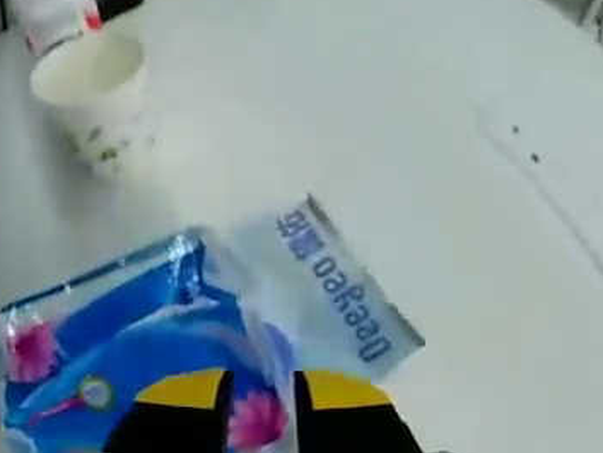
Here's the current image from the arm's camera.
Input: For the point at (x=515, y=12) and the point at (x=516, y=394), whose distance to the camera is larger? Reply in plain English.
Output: The point at (x=515, y=12), it's more distant.
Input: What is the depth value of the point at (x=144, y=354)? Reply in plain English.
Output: Around 14.0 centimetres.
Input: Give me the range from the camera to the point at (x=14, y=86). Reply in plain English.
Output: Roughly 25.0 centimetres from the viewpoint.
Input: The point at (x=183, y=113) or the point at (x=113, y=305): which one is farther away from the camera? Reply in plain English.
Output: The point at (x=183, y=113) is further away.
